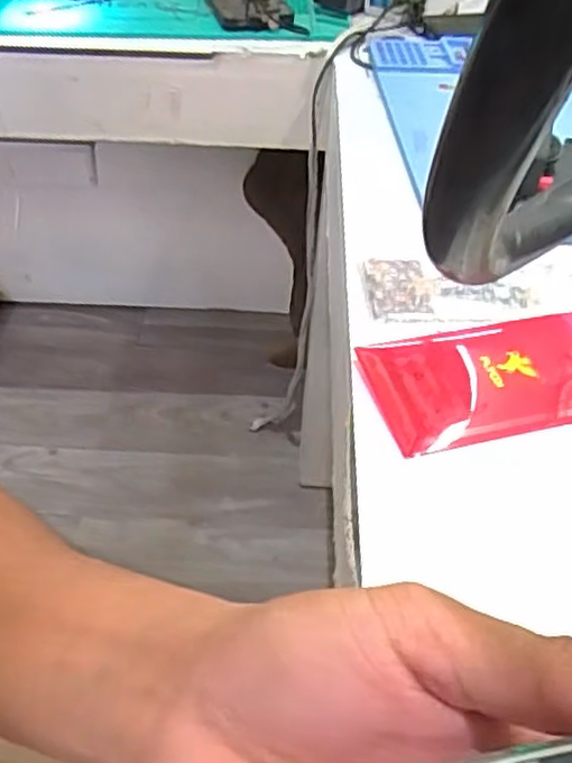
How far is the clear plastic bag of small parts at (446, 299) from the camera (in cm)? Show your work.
Endpoints: (362, 289), (537, 290)
True span ≈ 12.2 cm
Span in the image = √((537 − 362)² + (290 − 289)²) = 175 px
Focal length ≈ 740 px
Distance = focal length × true span / span in the image = 740 × 12.2 / 175 = 51.6 cm
